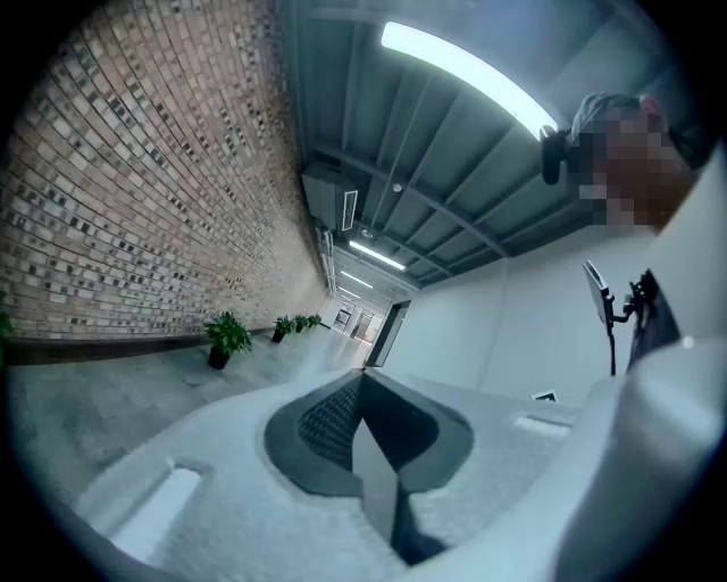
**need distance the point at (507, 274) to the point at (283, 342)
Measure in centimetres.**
464 centimetres

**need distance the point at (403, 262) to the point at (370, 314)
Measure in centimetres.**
154 centimetres

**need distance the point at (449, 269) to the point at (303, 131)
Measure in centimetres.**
338 centimetres

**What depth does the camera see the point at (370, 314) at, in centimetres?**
432 centimetres

